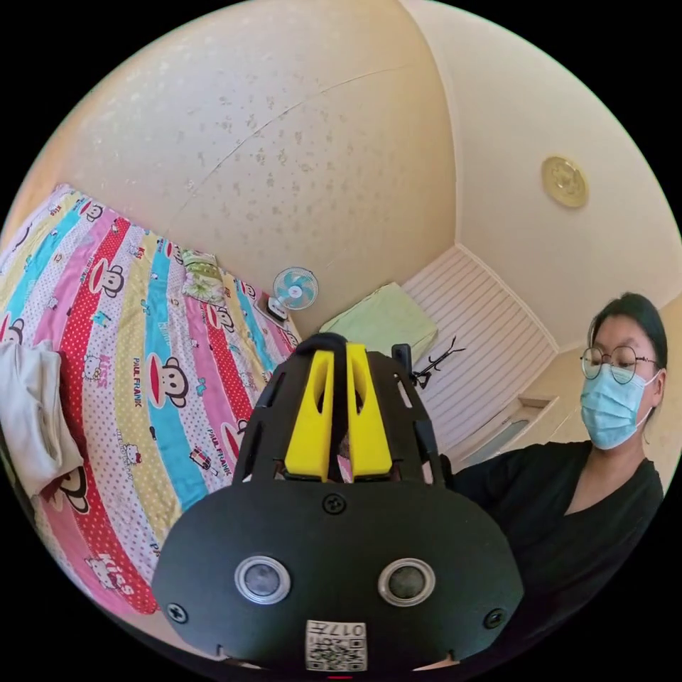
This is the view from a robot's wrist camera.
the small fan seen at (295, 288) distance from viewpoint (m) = 1.68
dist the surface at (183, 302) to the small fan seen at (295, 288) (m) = 0.95
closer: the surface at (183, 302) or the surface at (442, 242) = surface at (183, 302)
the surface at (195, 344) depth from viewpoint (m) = 0.83
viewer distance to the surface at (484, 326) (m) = 2.55
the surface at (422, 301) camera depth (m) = 2.96
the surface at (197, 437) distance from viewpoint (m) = 0.57
